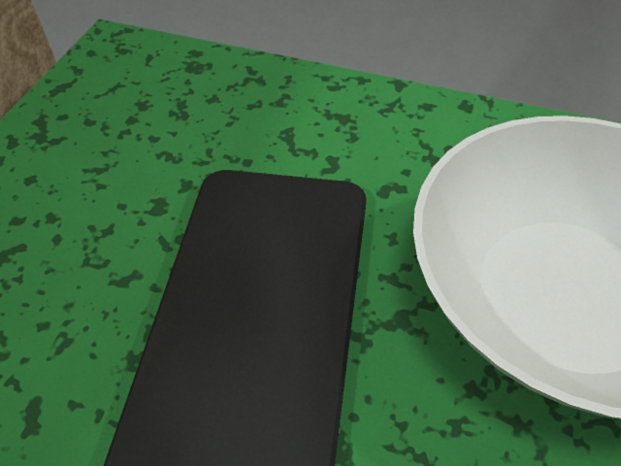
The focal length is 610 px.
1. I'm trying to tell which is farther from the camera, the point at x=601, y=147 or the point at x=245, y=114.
The point at x=245, y=114.
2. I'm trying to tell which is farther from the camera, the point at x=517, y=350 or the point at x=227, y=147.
The point at x=227, y=147.
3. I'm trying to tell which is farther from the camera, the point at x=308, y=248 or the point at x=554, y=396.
The point at x=308, y=248.
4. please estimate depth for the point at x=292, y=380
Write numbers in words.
Twenty-one centimetres.
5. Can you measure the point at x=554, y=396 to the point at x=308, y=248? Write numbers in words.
Eleven centimetres.
